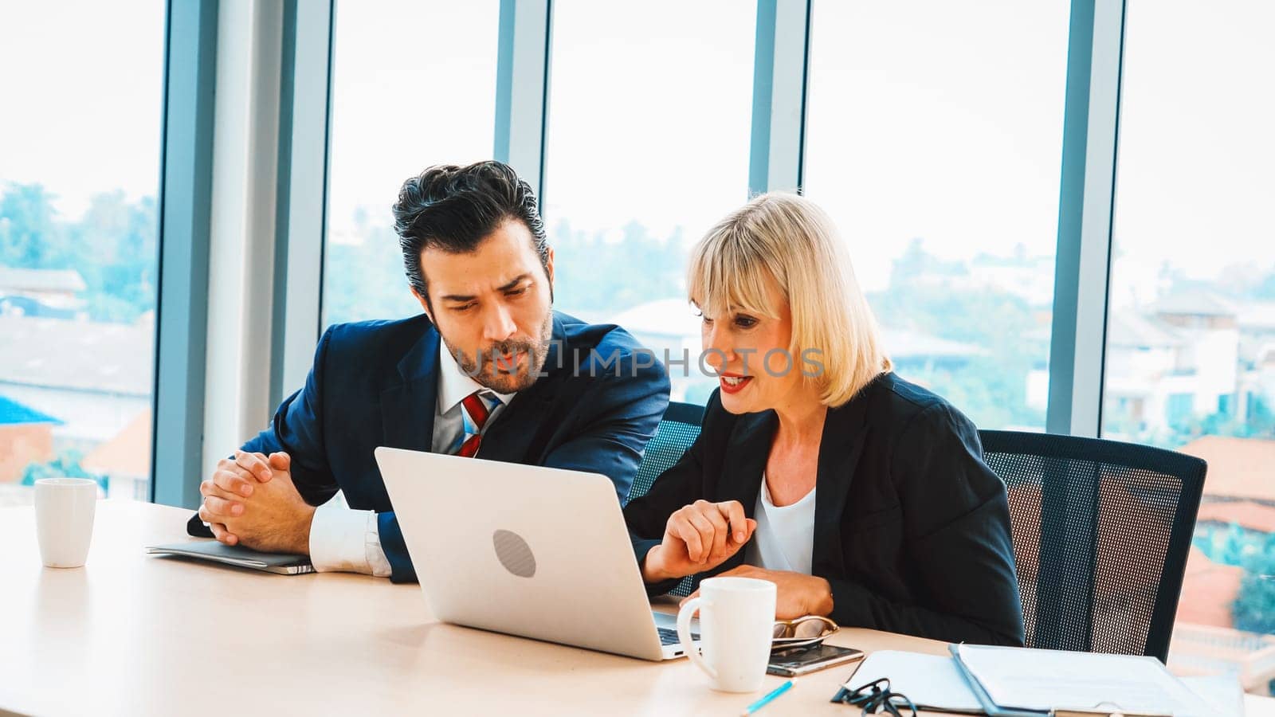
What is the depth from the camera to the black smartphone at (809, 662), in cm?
125.1
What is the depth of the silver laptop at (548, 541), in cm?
126.9
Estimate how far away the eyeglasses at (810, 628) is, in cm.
136.0
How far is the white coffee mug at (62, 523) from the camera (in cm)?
157.8
